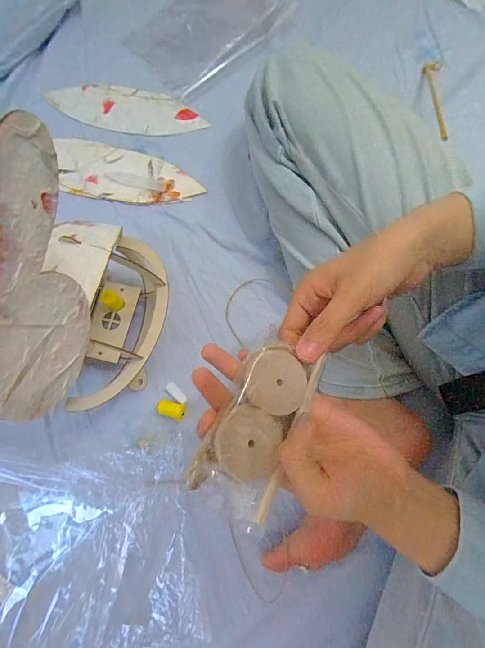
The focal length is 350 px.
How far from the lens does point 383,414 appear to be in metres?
0.395

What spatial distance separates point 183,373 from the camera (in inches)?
17.53

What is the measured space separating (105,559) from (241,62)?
708 millimetres

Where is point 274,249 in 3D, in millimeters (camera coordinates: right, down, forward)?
(44, -104, 488)

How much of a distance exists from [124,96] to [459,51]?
53.7 cm

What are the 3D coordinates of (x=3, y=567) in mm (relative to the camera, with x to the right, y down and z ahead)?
(-274, 279, 401)

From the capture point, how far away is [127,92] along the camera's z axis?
0.572m

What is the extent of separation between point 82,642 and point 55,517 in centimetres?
12.8

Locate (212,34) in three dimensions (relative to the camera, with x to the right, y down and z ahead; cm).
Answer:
(-4.9, -47.6, 57.5)

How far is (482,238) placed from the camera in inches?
12.38

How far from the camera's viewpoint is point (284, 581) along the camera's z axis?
0.387 meters

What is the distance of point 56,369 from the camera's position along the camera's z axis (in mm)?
277

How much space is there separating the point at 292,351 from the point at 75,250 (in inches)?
8.88

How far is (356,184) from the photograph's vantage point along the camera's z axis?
369 millimetres

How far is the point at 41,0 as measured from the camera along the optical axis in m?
0.561

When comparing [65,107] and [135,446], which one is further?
[65,107]

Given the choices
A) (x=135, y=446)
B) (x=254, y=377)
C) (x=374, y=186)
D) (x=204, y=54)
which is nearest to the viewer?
(x=254, y=377)

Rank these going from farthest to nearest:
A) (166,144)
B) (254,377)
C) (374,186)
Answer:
1. (166,144)
2. (374,186)
3. (254,377)

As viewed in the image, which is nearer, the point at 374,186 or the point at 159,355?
the point at 374,186

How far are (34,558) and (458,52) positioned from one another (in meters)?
0.922

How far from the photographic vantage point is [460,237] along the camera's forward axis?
0.877 feet

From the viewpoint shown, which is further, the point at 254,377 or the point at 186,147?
the point at 186,147

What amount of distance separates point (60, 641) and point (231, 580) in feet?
0.619
